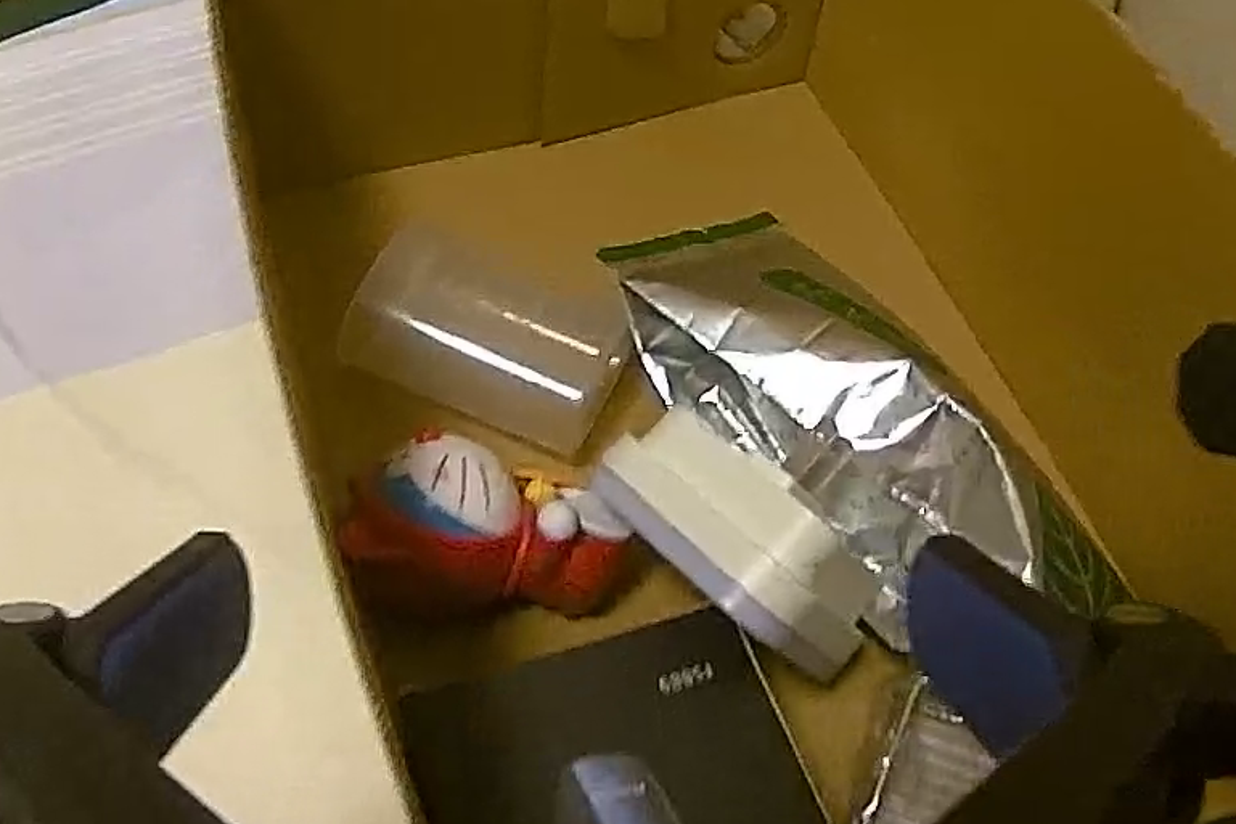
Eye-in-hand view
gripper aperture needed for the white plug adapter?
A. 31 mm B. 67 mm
A. 31 mm
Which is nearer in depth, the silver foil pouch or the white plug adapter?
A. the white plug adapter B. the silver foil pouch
A. the white plug adapter
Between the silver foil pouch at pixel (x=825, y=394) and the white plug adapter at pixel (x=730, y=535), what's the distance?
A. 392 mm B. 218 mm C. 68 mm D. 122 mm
C. 68 mm
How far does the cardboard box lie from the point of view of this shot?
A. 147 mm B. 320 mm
B. 320 mm
